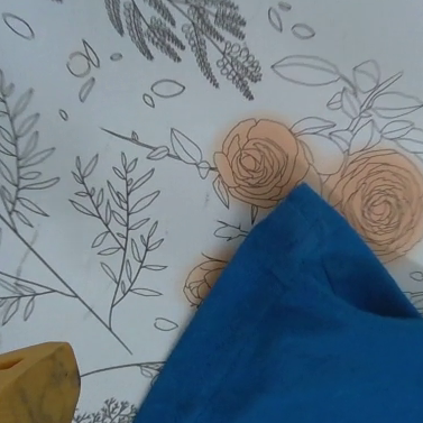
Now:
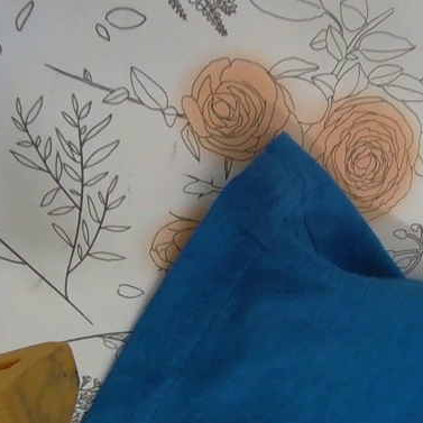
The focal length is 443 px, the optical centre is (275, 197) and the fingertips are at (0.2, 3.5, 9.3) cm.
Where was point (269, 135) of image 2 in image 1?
[291, 185]
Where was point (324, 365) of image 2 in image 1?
[343, 400]
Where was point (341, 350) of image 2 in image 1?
[361, 387]
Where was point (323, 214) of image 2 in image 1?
[340, 256]
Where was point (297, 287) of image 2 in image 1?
[316, 325]
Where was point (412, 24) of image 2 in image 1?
[420, 84]
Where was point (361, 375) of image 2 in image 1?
[382, 413]
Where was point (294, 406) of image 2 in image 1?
out of view
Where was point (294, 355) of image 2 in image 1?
[314, 389]
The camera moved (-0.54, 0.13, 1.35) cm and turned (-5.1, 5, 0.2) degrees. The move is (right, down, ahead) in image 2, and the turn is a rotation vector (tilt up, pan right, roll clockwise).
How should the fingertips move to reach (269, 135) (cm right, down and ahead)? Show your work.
Match in image 1: (291, 185)
Lens distortion: small
Without the rotation = (291, 185) rotated by (5.1, -5, -0.2) degrees = (252, 145)
Disparity in x = 252 - 269 = -17 px
Pixels from centre = 252 - 275 = -23 px
Depth = (focal length * move right - pixels from centre * move ahead) / disparity = (443 * (-0.54) - (-23) * 1.35) / (-17) = (-239.22 - (-31.05)) / (-17) = -208.17 / (-17) = 12.2 cm
Right of the camera = (x - centre x) * depth / focal length = (269 - 275) * 12.2 / 443 = -0.2 cm
Down from the camera = (y - centre y) * depth / focal length = (135 - 197) * 12.2 / 443 = -1.7 cm
Offset = (right, down, depth) - fingertips = (-0.2, -1.7, 12.2) - (0.2, 3.5, 9.3) = (-0.4, -5.2, 2.9) cm
Between the fingers? no
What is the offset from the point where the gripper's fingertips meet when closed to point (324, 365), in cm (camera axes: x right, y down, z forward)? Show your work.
Match in image 1: (343, 400)
Lens distortion: small
Without the rotation = (343, 400) rotated by (5.1, -5, -0.2) degrees = (303, 352)
Disparity in x = 303 - 324 = -21 px
Pixels from centre = 303 - 275 = 28 px
Depth = (focal length * move right - pixels from centre * move ahead) / disparity = (443 * (-0.54) - 28 * 1.35) / (-21) = (-239.22 - 37.8) / (-21) = -277.02 / (-21) = 13.2 cm
Right of the camera = (x - centre x) * depth / focal length = (324 - 275) * 13.2 / 443 = 1.5 cm
Down from the camera = (y - centre y) * depth / focal length = (365 - 197) * 13.2 / 443 = 5.0 cm
Offset = (right, down, depth) - fingertips = (1.5, 5.0, 13.2) - (0.2, 3.5, 9.3) = (1.3, 1.5, 3.9) cm
Between the fingers? no
